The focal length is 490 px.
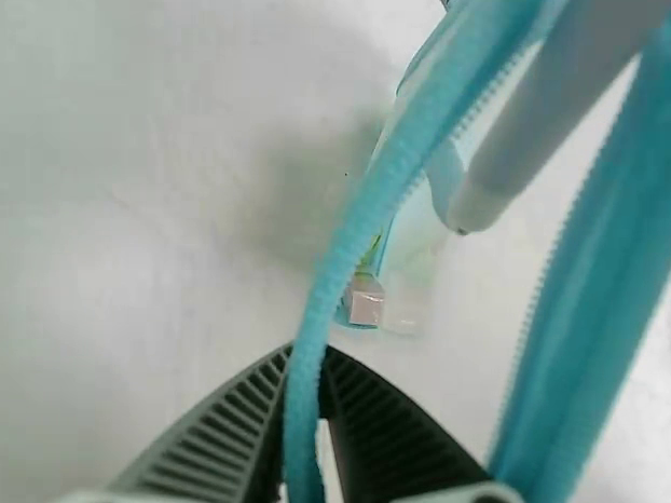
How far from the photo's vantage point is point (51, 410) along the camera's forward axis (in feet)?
0.954

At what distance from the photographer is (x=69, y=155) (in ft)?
0.913

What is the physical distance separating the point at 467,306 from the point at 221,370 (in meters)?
0.146

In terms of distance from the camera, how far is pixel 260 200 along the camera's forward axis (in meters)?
0.275

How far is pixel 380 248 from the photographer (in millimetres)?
274

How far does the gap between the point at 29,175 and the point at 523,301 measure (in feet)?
0.949

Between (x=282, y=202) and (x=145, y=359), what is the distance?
123 mm

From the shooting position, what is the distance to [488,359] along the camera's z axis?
0.906 ft

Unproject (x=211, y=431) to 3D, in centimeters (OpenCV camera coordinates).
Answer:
(-2.4, 3.5, 9.6)

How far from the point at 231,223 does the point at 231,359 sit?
7.9 cm

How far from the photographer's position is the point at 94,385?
0.947 ft

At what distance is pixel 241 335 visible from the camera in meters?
0.282

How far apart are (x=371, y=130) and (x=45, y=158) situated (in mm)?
186

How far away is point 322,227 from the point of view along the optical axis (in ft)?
0.901

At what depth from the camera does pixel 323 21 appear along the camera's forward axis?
26.5 centimetres

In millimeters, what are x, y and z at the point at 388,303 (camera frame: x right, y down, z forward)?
(30, 30, 276)

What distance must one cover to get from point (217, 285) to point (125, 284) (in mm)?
53

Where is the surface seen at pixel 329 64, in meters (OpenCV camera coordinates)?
(-0.003, -0.102, 0.267)
